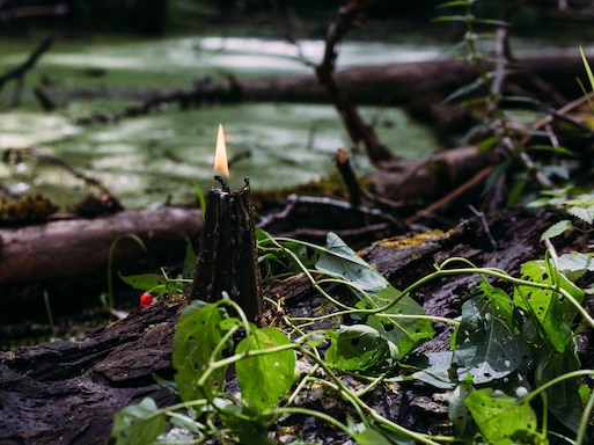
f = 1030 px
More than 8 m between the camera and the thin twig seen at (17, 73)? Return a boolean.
false

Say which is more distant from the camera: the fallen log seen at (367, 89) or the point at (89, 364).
the fallen log seen at (367, 89)

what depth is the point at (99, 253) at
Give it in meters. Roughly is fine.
approximately 2.5 m

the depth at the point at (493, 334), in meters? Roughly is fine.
approximately 1.7 m

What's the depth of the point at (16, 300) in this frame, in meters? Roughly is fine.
approximately 2.5 m

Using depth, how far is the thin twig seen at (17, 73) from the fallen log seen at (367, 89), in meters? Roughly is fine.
approximately 1.4 m

